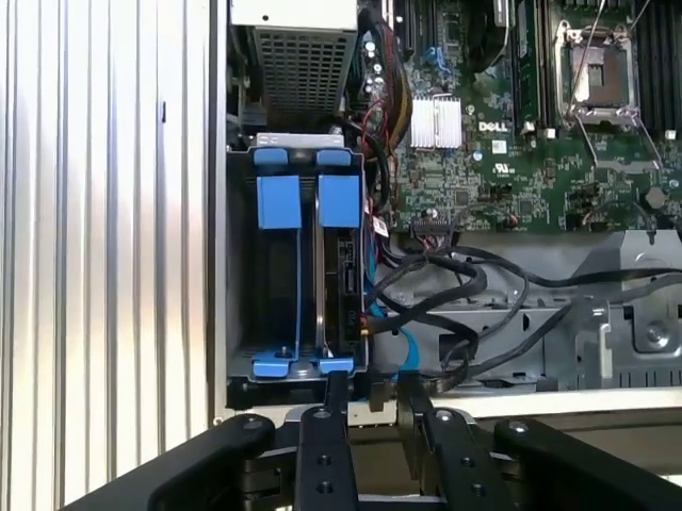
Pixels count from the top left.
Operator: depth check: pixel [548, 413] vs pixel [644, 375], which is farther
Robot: pixel [644, 375]
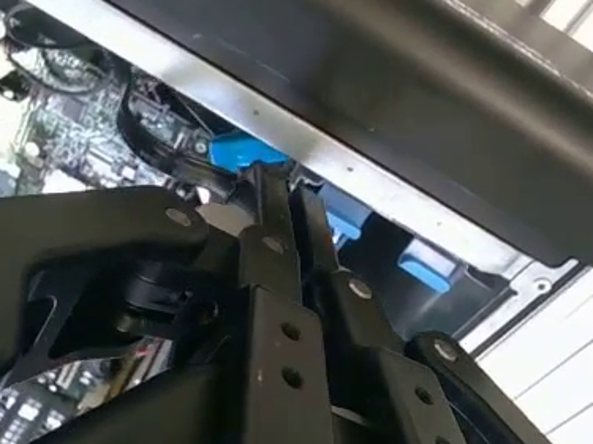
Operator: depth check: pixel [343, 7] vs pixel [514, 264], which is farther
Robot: pixel [514, 264]
